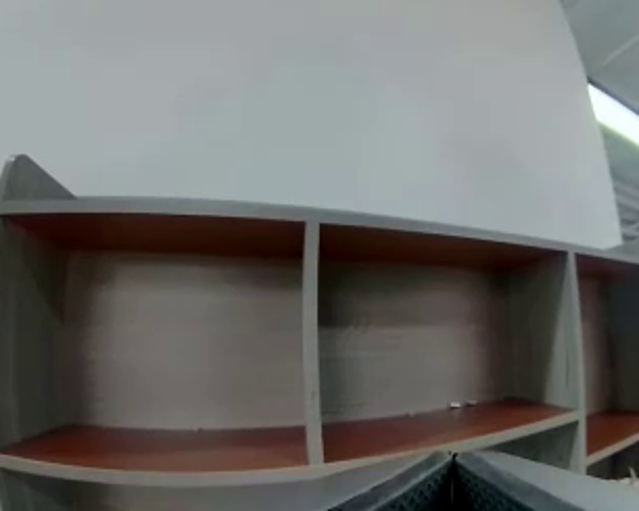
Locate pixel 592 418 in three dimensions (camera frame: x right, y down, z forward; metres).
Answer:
(0.444, 0.279, 0.353)

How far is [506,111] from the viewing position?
51.4 centimetres

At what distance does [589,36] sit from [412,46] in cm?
177.0

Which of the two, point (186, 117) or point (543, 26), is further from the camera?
point (543, 26)

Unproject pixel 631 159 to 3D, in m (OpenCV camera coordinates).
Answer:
(2.841, -1.089, 2.019)

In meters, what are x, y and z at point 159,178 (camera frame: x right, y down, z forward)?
(-0.206, -0.099, 0.419)

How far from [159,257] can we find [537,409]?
0.50 meters

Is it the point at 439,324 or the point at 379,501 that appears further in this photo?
the point at 439,324

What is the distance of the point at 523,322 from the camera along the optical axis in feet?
1.23

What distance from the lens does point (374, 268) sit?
409 millimetres

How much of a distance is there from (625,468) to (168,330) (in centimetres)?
77.2

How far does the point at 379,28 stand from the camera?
1.725 ft

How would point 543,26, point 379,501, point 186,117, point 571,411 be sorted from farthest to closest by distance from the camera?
1. point 543,26
2. point 186,117
3. point 571,411
4. point 379,501

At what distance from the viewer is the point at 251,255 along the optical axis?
0.40 m

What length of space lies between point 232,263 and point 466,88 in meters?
0.49

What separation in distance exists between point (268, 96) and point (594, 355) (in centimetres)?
69.4

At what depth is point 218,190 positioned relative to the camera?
421 mm

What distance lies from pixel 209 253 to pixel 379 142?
275mm

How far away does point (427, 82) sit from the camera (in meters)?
0.50

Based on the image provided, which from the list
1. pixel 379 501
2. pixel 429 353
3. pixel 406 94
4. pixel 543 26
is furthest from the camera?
pixel 543 26

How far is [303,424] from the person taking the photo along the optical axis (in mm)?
352

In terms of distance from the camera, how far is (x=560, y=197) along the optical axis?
48.1cm
